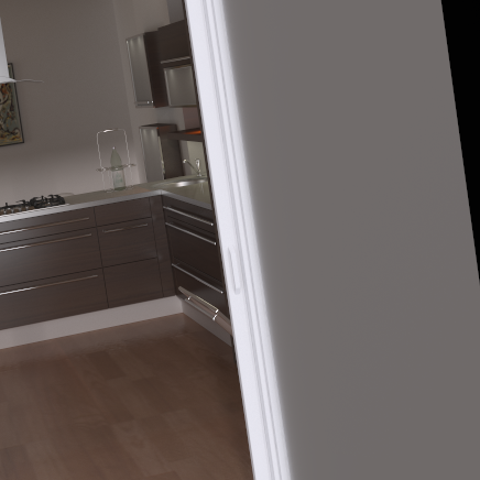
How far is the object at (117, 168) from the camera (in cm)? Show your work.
Edges: (113, 148), (120, 189)
True size ≈ 30.8 cm
Size in pixels = √((120 − 113)² + (189 − 148)²) = 42 px
Focal length ≈ 980 px
Depth = focal length × true size / size in pixels = 980 × 30.8 / 42 = 718.7 cm
